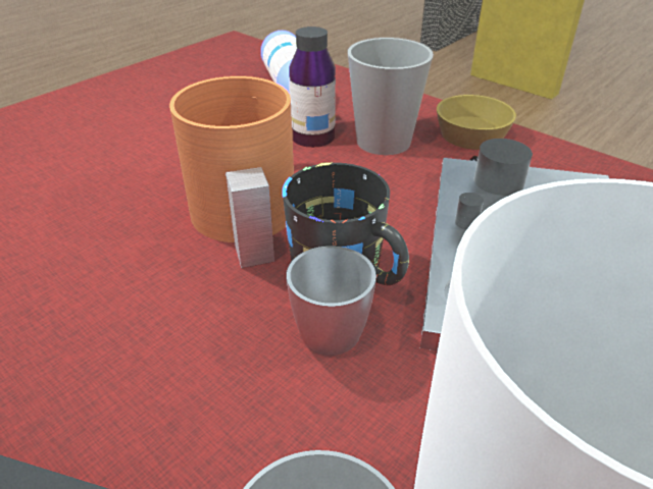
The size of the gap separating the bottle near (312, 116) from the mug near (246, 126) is 4.1 cm.
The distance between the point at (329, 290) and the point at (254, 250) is 7.2 cm.
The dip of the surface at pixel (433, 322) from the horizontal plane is 0°.
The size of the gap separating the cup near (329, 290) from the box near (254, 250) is 5.7 cm.
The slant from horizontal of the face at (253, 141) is 90°.
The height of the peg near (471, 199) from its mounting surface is 2.3 cm.
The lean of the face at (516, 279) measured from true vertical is 0°.
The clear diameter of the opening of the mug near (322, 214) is 6.9 cm.
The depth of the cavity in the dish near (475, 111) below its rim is 2.1 cm.
